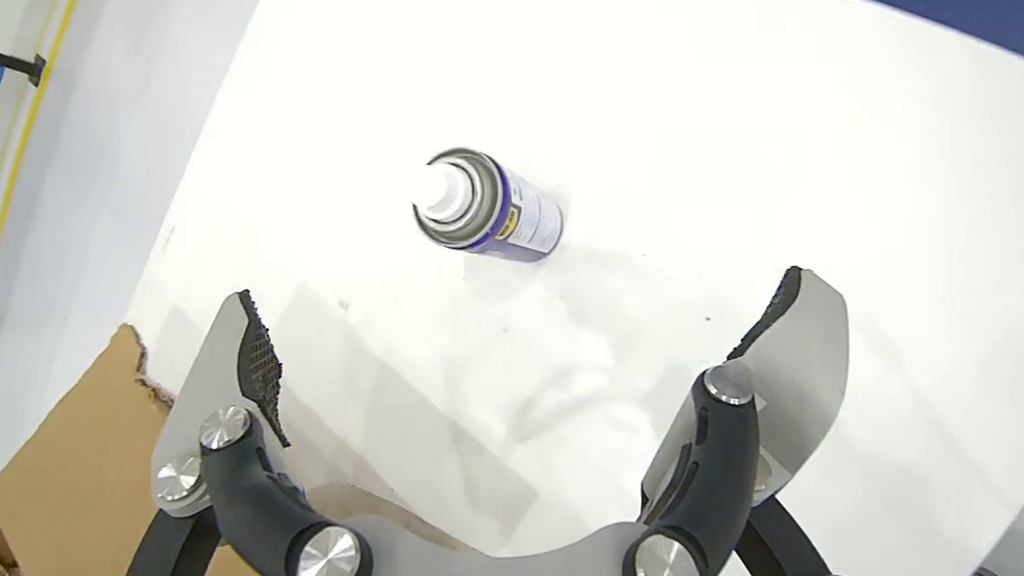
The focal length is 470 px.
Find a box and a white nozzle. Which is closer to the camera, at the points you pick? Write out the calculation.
Box: pixel (28, 552), depth ≈ 21.2 cm
White nozzle: pixel (444, 189), depth ≈ 18.7 cm
Comparison: 18.7 < 21.2
Closer to the camera: white nozzle
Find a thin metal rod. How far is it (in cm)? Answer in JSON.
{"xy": [33, 68], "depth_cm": 201.1}
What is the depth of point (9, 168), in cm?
204.5
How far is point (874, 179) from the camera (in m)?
0.218
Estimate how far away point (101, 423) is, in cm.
22.9
